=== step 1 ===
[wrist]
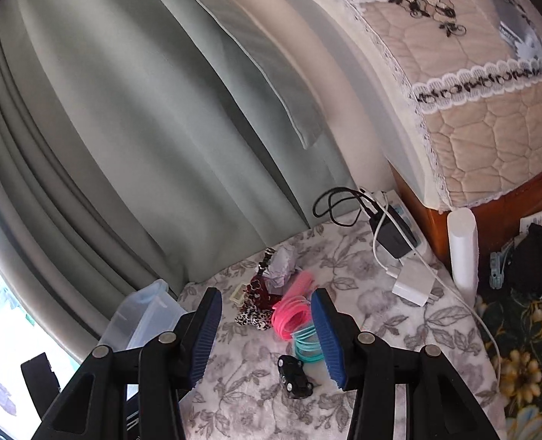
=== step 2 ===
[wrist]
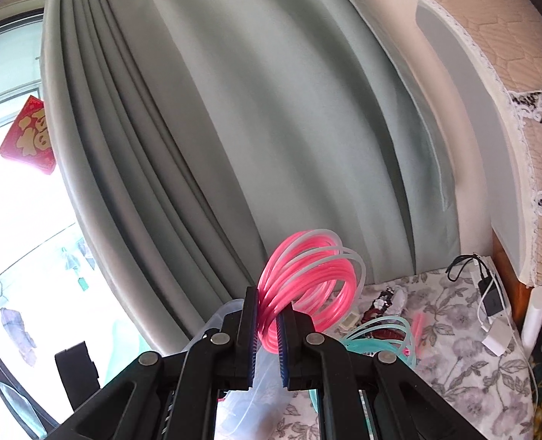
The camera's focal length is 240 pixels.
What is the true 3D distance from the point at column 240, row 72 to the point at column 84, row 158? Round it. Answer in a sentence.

The point at column 240, row 72 and the point at column 84, row 158 sit about 0.39 meters from each other.

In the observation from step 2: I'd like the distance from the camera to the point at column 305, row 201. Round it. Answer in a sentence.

The camera's distance to the point at column 305, row 201 comes out to 0.52 meters.

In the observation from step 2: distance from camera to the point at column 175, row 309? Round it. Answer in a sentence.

The point at column 175, row 309 appears at a camera distance of 0.47 meters.

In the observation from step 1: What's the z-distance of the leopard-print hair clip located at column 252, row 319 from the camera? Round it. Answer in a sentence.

The scene depth at the leopard-print hair clip located at column 252, row 319 is 0.36 meters.

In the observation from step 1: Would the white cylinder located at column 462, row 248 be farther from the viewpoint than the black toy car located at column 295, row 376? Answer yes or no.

No.

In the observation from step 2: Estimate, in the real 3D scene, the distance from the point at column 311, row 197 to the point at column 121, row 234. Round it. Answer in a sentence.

The actual distance between the point at column 311, row 197 and the point at column 121, row 234 is close to 0.43 meters.

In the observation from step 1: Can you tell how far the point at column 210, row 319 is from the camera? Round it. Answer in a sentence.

Looking through the camera, the point at column 210, row 319 is about 0.09 meters away.

